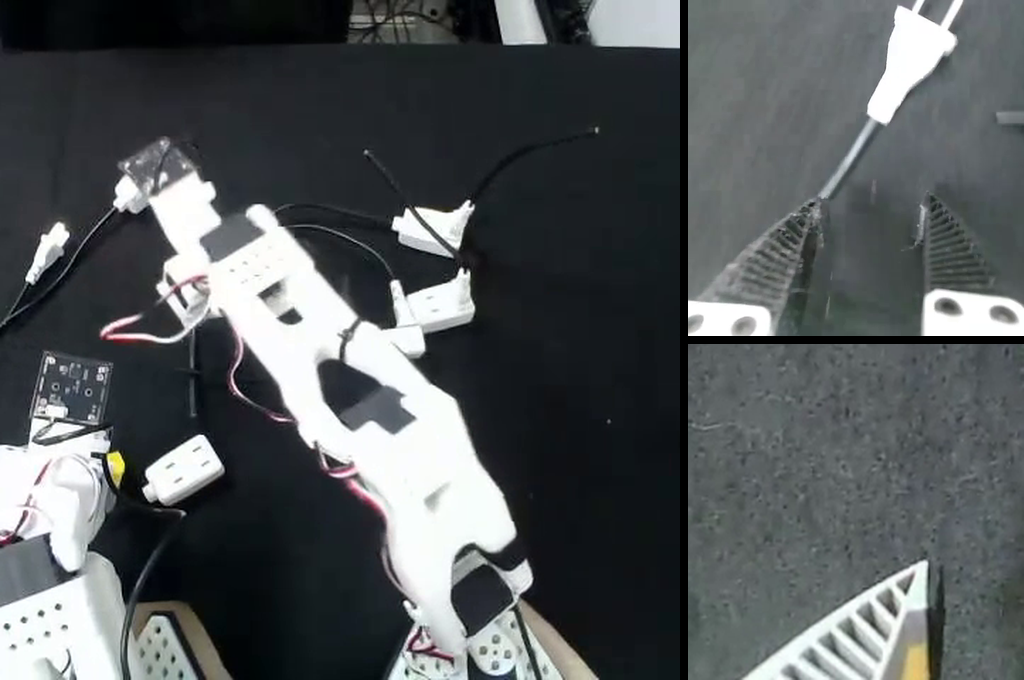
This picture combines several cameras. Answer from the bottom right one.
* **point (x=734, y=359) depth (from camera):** 6.7 inches
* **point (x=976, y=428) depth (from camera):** 5.7 inches
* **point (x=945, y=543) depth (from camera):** 5.8 inches
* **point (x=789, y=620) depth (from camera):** 6.4 inches
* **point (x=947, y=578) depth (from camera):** 5.8 inches
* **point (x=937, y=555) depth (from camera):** 5.8 inches
